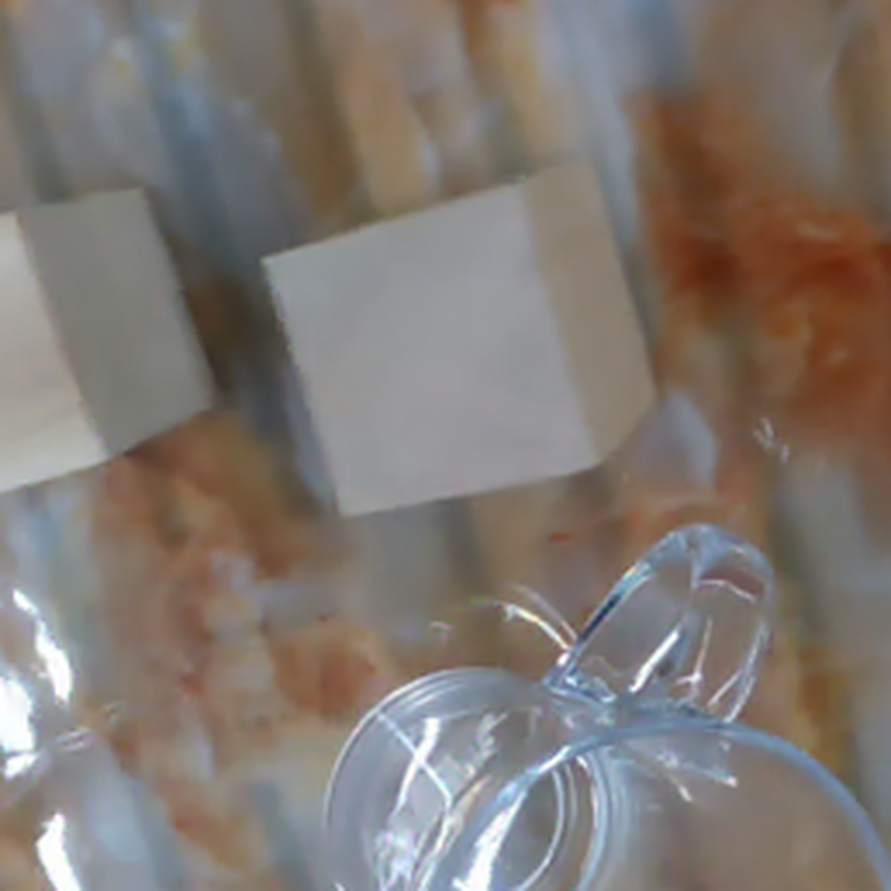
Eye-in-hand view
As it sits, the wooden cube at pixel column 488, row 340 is 61 mm tall.
